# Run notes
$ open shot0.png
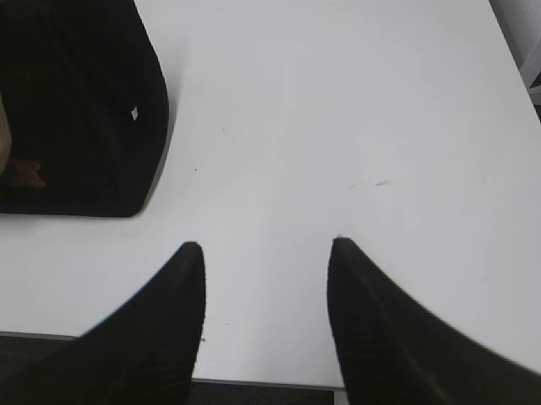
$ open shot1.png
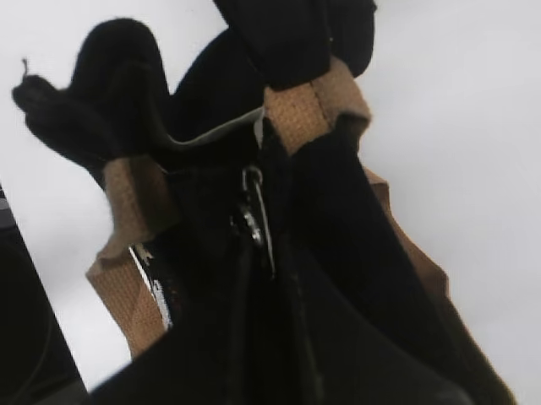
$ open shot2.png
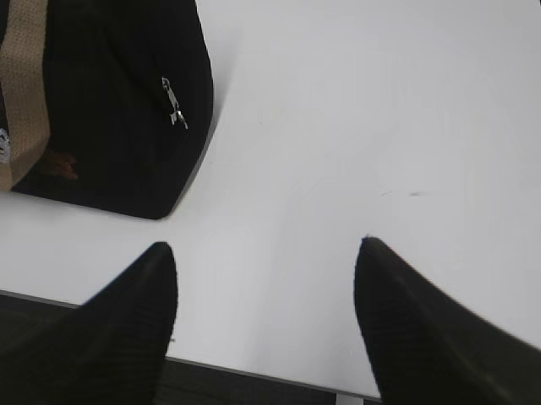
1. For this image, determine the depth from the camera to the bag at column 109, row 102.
11.1 in
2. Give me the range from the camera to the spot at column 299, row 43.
19.8 in
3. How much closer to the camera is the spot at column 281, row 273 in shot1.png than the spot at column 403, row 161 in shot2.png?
12.1 in
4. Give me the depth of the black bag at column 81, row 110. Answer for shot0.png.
11.7 in
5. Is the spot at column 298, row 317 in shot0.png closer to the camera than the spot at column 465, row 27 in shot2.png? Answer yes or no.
yes
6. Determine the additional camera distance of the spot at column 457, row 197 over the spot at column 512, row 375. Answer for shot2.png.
12.9 in
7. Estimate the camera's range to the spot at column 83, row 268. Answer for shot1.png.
12.2 in
